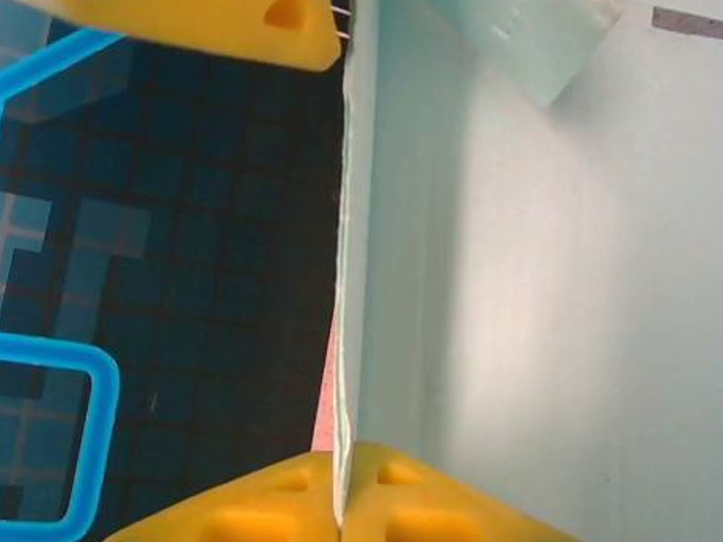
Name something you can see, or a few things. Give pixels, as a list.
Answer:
- upright panel [585, 274]

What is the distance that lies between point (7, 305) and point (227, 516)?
37.3 cm

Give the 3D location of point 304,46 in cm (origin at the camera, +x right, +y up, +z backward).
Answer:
(-0.7, 2.6, -7.0)

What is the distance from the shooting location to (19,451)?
14.94 inches

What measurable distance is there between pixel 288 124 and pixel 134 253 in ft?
0.476

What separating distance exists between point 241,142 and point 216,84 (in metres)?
0.045

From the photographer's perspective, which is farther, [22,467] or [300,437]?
[300,437]

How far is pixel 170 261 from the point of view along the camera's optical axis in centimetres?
41.6

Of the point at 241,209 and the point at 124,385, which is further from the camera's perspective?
the point at 241,209

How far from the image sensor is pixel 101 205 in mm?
400

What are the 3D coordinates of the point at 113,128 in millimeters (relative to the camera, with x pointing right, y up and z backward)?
(-168, 97, -404)

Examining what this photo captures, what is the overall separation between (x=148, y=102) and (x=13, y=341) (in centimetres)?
18.1

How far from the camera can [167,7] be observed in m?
0.051

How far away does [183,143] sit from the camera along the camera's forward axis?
42.1cm

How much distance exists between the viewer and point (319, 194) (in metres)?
0.457

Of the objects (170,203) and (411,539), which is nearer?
(411,539)

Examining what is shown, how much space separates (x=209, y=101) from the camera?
42.8 cm

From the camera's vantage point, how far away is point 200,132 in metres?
0.425
